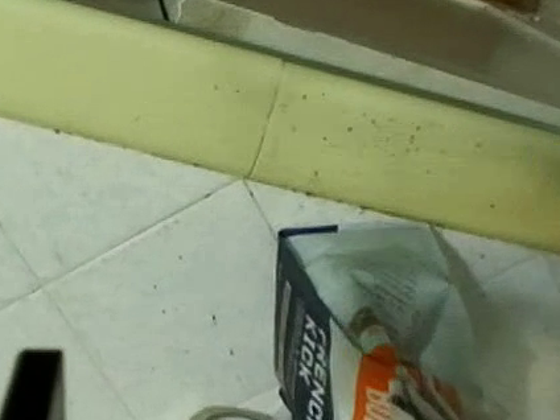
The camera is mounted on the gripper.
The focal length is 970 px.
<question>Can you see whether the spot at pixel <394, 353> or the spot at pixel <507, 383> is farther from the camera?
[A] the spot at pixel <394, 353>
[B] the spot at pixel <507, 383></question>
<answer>B</answer>
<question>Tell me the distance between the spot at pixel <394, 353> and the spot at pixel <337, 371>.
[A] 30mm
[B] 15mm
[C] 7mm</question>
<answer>A</answer>
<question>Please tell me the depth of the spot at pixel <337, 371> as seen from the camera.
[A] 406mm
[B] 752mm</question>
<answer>A</answer>
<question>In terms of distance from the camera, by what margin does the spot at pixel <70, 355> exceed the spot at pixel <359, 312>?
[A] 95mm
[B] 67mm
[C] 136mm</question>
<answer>B</answer>
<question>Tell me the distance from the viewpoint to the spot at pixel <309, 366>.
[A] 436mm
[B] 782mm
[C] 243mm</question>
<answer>A</answer>
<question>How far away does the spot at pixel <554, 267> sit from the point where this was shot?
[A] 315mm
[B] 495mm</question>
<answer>B</answer>
